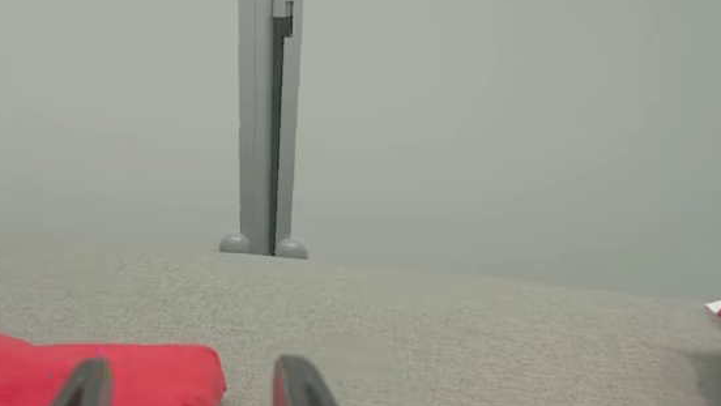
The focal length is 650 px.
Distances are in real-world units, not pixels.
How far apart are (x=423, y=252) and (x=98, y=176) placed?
16.06 inches

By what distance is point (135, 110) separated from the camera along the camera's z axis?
2.480ft

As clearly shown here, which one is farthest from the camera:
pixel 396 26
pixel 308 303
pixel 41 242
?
pixel 396 26

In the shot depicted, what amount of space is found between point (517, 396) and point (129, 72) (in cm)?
59.9

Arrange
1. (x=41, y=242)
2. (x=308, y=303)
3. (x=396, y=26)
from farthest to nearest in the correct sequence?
(x=396, y=26) → (x=41, y=242) → (x=308, y=303)

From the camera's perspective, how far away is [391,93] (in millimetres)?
736

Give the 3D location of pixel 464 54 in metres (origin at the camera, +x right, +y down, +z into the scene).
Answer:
(0.094, -0.143, 0.717)

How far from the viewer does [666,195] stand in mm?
746

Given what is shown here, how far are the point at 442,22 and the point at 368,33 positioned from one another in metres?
0.070

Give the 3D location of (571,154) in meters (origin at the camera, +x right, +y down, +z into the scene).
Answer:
(0.202, -0.044, 0.741)

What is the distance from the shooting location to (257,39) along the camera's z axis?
2.393 ft

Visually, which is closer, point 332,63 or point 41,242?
point 41,242

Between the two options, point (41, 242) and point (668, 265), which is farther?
point (668, 265)

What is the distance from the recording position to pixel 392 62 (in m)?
0.725

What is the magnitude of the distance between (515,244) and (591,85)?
0.173m

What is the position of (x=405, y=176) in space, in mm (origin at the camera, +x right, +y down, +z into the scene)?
(45, -27, 764)

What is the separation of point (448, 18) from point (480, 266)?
0.873 feet

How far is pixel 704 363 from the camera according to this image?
36.1 centimetres

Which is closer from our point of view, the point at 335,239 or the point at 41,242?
the point at 41,242

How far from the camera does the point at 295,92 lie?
745 mm

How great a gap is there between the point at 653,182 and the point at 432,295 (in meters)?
0.414

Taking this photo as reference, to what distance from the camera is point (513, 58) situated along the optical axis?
71.5 cm

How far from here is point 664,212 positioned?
2.465 feet
